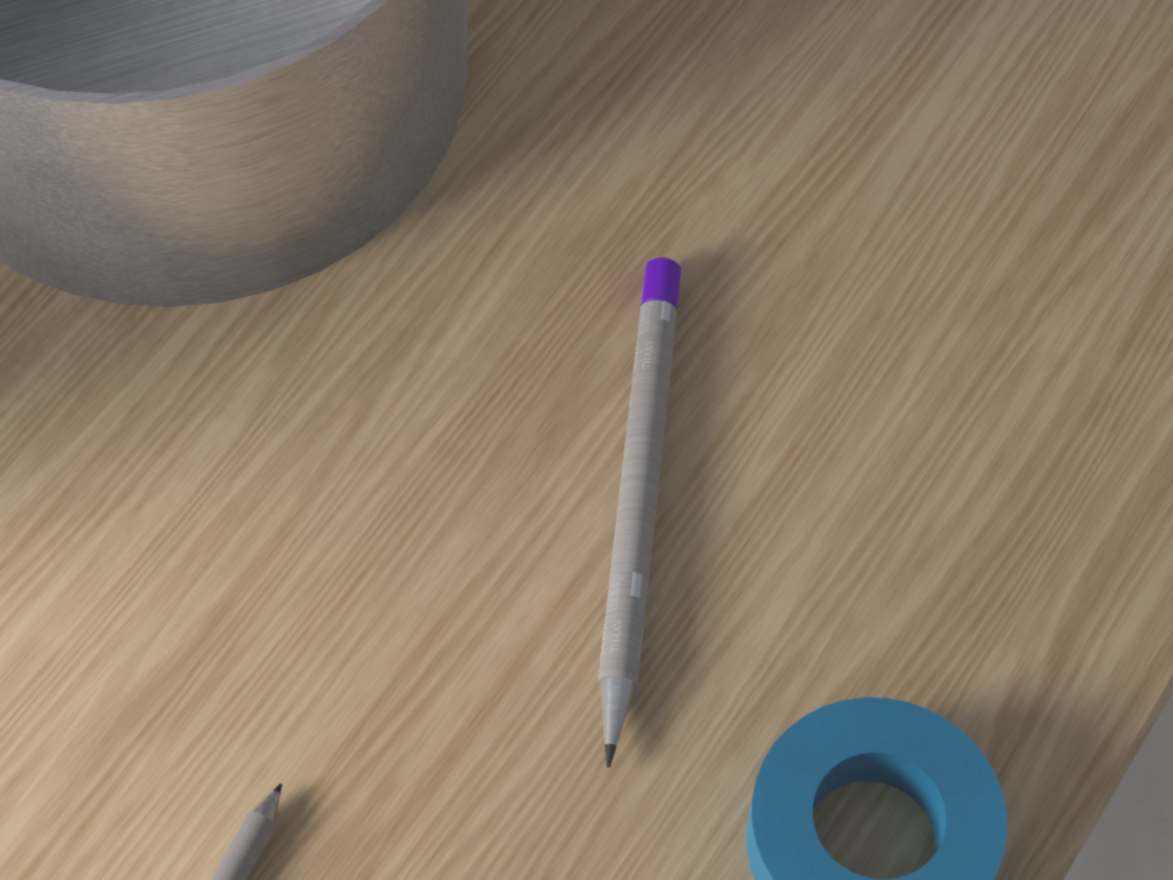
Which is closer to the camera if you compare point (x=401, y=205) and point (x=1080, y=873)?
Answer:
The nearer one is point (x=401, y=205).
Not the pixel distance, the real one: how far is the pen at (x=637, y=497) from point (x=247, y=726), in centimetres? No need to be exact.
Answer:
roughly 12 centimeters
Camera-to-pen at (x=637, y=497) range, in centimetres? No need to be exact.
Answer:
Maybe 63 centimeters.
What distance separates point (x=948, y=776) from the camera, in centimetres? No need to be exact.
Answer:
I'd estimate 58 centimeters.
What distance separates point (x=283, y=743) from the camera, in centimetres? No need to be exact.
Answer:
It's roughly 60 centimeters from the lens.
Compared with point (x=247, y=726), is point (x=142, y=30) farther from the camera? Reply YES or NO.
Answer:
YES
